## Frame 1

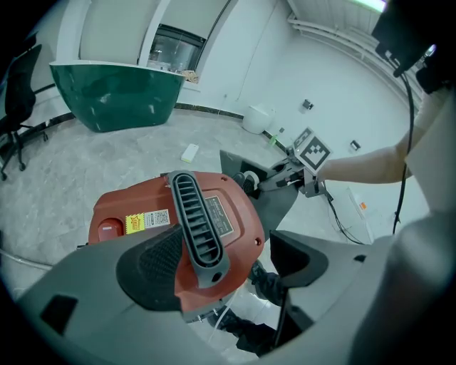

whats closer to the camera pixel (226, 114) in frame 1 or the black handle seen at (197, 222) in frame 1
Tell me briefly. The black handle seen at (197, 222) in frame 1, it seems.
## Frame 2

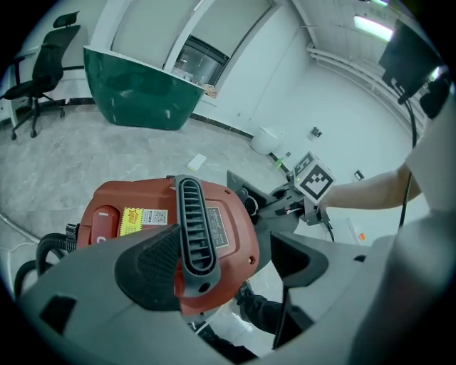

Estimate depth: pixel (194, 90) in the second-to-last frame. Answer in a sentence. I'd estimate 132.2 centimeters.
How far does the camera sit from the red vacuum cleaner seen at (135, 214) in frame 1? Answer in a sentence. It's 10.1 centimeters away.
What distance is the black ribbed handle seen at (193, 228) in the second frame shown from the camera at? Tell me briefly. 9.5 centimeters, roughly.
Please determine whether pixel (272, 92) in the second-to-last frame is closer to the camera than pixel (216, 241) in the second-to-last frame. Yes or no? No
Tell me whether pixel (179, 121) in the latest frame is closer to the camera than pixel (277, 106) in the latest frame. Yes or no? Yes
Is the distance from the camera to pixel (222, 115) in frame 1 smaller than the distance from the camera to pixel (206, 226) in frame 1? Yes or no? No
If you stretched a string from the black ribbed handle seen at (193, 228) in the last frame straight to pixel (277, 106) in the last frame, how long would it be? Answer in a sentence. It comes to 289.6 centimeters.
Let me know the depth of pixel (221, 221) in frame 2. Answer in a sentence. It's roughly 12.5 centimeters from the lens.
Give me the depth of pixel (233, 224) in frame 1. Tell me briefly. 12.6 centimeters.
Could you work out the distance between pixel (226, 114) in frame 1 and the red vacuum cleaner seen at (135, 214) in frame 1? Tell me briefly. roughly 238.7 centimeters
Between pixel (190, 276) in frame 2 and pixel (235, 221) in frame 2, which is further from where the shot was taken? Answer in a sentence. Pixel (235, 221) in frame 2 is deeper.
